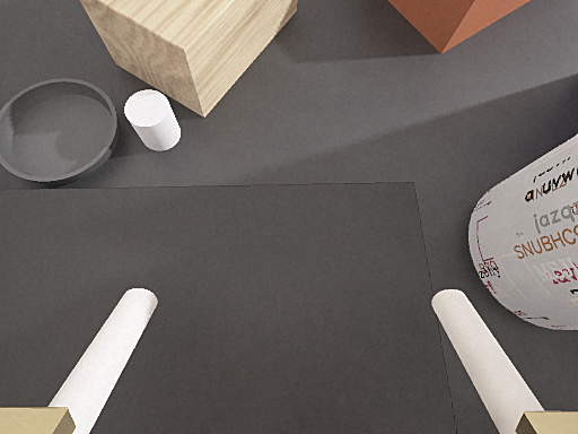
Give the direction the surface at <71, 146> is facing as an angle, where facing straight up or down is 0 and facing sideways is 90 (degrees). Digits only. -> 0
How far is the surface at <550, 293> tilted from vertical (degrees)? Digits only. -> 0
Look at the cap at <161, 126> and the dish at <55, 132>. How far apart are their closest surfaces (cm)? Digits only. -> 0.8
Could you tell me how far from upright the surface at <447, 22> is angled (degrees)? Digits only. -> 0
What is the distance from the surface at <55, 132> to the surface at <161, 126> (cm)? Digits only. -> 6.0
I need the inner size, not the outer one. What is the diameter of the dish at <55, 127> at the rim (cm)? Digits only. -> 5.3
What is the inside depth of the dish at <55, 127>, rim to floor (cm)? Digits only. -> 0.7
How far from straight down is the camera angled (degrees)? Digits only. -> 18
